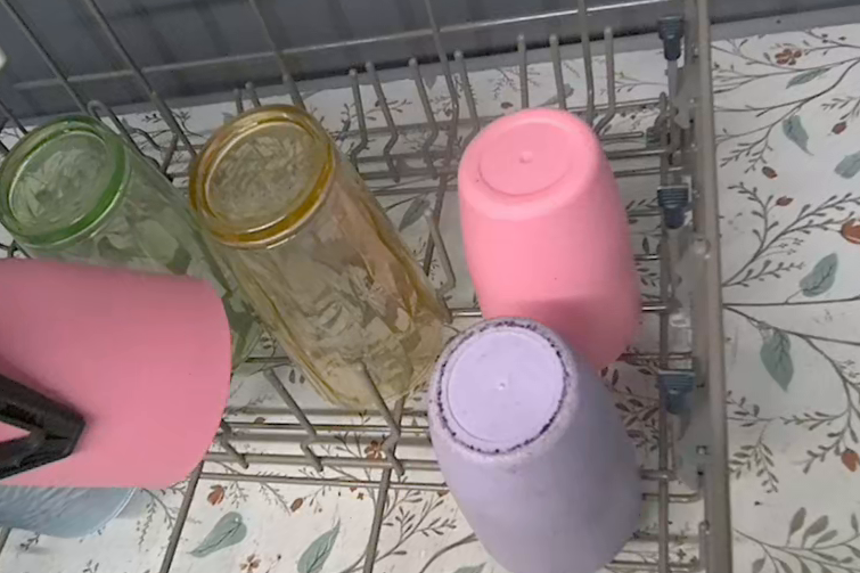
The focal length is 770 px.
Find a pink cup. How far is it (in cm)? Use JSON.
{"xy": [540, 198], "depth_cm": 29.6}
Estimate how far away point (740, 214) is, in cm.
45.3
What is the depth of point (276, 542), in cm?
41.5
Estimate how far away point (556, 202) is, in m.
0.294
